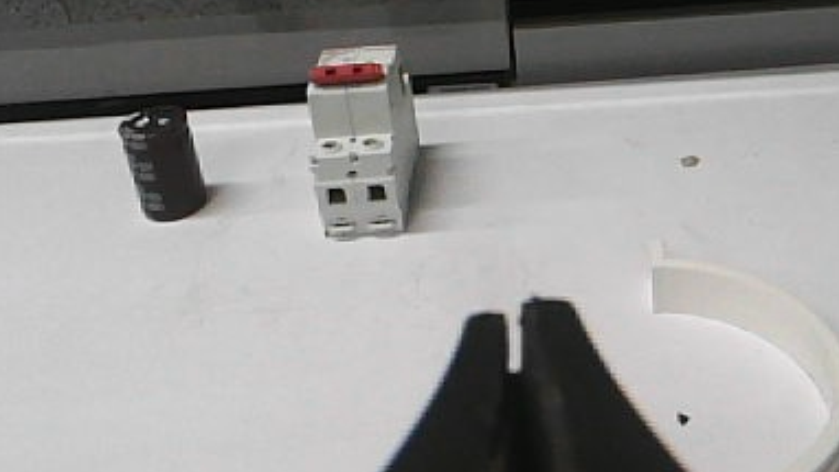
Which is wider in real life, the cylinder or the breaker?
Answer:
The breaker.
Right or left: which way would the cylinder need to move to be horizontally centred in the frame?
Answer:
Right.
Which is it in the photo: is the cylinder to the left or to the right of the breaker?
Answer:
Left.
